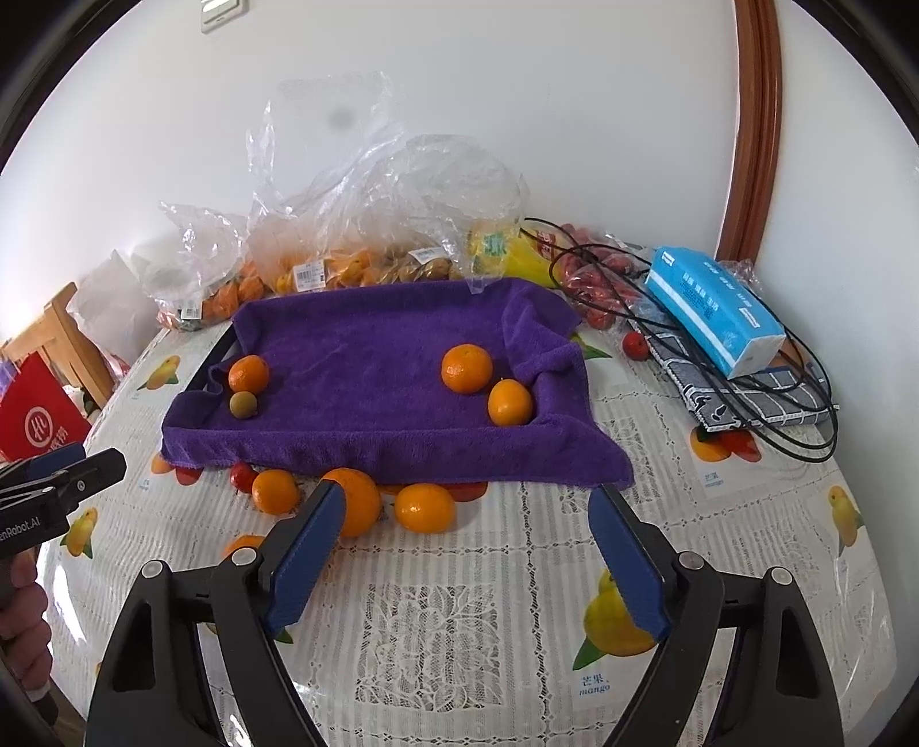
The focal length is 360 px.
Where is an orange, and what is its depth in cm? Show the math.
Location: (467, 366)
Endpoints: (441, 368), (493, 368)
Size in the image = 493 − 441 = 52 px
Real size ≈ 4.0 cm
Depth = focal length × real size ÷ size in the image = 360 × 4.0 ÷ 52 = 27.7 cm
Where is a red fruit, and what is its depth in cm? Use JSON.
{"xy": [244, 476], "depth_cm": 21.7}
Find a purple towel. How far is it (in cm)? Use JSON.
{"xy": [355, 392], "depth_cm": 29.3}
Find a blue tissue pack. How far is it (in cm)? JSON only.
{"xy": [710, 301], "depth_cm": 27.3}
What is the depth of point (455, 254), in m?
0.326
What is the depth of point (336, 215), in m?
0.342
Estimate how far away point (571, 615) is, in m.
0.165
